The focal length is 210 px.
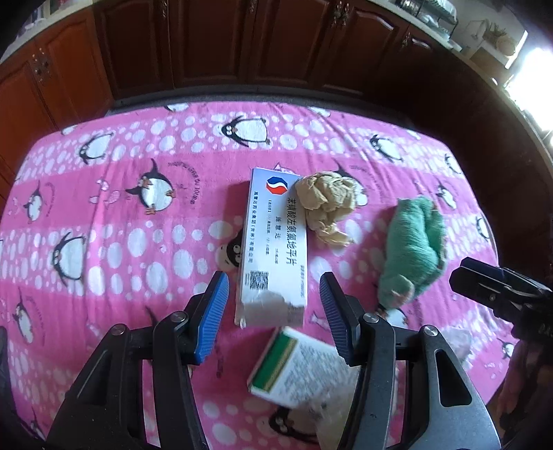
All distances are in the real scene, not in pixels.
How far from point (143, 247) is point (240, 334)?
0.102 metres

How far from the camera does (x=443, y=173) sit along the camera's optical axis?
268mm

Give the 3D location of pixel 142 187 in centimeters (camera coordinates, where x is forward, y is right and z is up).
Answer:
(17.0, -12.2, 3.7)

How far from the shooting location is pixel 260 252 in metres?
0.147

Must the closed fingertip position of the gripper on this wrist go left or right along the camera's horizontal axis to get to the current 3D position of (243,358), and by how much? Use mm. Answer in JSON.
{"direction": "left", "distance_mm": 21}

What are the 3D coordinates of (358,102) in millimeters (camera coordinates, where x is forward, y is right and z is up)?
(1169, 565, 827)

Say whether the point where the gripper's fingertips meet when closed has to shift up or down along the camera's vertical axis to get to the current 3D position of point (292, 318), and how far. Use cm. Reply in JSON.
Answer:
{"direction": "down", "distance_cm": 2.4}

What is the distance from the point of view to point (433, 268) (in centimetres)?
13.7

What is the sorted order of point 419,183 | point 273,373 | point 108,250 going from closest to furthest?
point 273,373 < point 108,250 < point 419,183

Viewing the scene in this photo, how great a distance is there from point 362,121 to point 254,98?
3.262ft

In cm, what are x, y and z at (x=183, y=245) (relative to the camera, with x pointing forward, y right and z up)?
(15.8, -7.1, -1.5)

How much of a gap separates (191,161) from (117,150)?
9.9 cm

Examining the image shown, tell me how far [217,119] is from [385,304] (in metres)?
0.254

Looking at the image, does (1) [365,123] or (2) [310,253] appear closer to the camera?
(2) [310,253]

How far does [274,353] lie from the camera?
4.53 inches

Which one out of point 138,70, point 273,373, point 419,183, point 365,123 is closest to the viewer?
point 273,373

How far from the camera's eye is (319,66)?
35.95 inches

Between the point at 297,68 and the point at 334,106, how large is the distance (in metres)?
0.360

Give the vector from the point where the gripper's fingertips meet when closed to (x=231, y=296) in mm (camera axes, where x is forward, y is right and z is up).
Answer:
(19, -31, -17)

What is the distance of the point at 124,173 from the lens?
17.2cm

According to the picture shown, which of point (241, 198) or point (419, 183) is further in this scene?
point (419, 183)

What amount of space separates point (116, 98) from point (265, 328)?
1375 millimetres

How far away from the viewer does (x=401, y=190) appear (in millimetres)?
226

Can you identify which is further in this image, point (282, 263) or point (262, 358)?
point (282, 263)

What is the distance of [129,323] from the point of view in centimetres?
12.4

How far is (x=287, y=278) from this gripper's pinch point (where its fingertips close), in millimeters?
14

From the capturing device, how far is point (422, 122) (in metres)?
1.108
